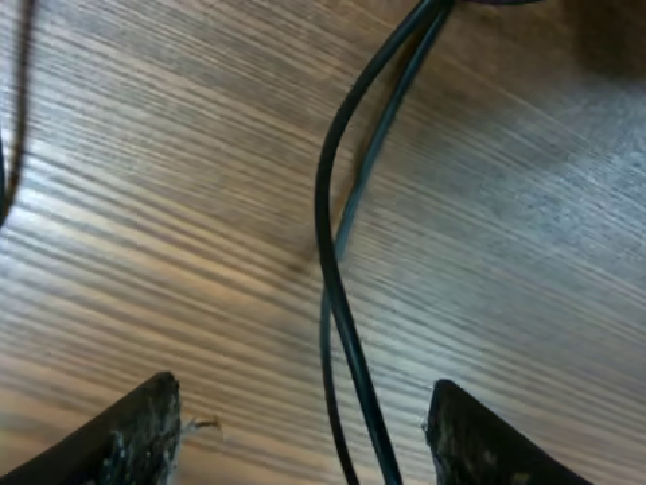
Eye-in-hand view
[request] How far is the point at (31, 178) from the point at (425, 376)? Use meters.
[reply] 0.161 m.
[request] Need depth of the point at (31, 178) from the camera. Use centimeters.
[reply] 12.6 cm.
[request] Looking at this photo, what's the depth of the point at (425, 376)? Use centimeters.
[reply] 18.4 cm.
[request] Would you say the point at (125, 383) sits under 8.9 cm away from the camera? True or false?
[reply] False.
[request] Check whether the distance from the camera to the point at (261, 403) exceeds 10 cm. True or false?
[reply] True.
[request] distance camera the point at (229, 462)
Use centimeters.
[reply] 20.7 cm.
